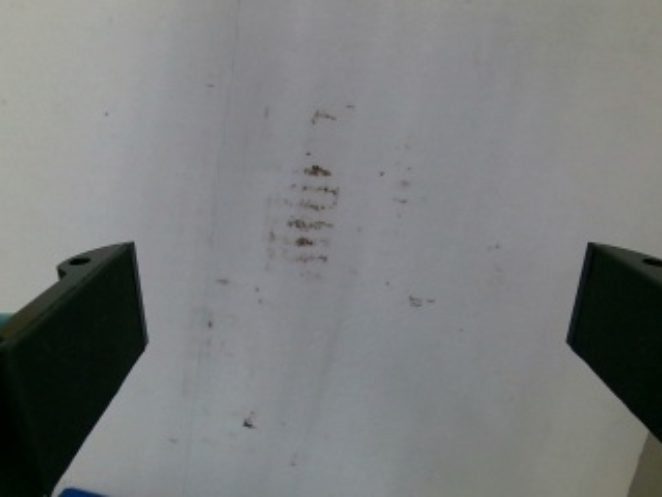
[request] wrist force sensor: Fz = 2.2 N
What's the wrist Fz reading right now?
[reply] The wrist Fz reading is 2.2 N.
[request] Give me the depth of pixel (476, 117).
[reply] 0.269 metres
[request] What depth would a depth sensor at the camera report for the brown smudges at (309, 218)?
[reply] 0.286 metres
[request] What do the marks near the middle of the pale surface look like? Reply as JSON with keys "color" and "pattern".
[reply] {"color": "brown", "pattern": "short, broken horizontal streaks stacked in a column"}
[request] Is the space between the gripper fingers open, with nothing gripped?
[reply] Yes, nothing is held between the fingers.
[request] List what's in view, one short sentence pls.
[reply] Two dark gripper fingers, a pale surface with dirty marks, and a bit of something blue at the bottom left edge.
[request] Please tell me the depth of pixel (313, 371) as seen from the camera.
[reply] 0.304 metres
